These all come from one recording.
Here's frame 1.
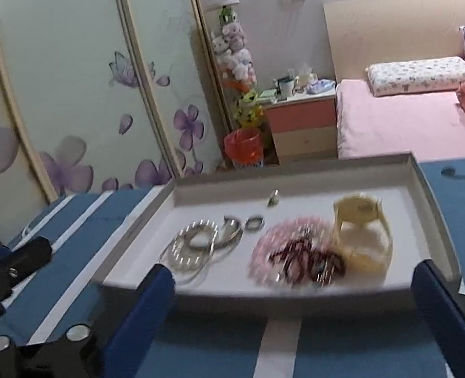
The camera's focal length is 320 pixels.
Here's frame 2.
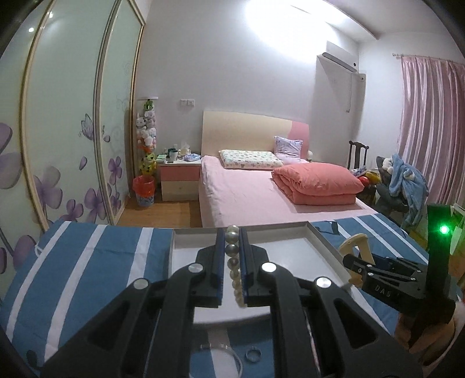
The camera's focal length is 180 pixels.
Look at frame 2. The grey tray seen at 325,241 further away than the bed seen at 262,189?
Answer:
no
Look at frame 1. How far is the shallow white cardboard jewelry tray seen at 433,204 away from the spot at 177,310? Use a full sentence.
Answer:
Between the shallow white cardboard jewelry tray seen at 433,204 and the spot at 177,310, the distance is 25.1 cm.
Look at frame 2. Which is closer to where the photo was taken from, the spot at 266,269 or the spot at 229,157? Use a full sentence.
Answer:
Looking at the spot at 266,269 and the spot at 229,157, the camera sits closer to the spot at 266,269.
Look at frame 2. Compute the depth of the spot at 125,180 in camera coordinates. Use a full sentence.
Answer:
The camera is separated from the spot at 125,180 by 181.7 cm.
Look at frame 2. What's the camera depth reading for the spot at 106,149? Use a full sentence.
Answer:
Looking through the camera, the spot at 106,149 is about 124.8 cm away.
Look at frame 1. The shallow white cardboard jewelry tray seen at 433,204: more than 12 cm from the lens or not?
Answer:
yes
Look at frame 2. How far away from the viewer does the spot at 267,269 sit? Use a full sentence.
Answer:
From the lens, the spot at 267,269 is about 7.4 cm away.
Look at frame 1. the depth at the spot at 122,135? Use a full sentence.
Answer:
The camera sees the spot at 122,135 at a depth of 143.1 cm.
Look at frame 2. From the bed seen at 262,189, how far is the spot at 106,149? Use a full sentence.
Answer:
The spot at 106,149 lies at a distance from the bed seen at 262,189 of about 140.3 cm.
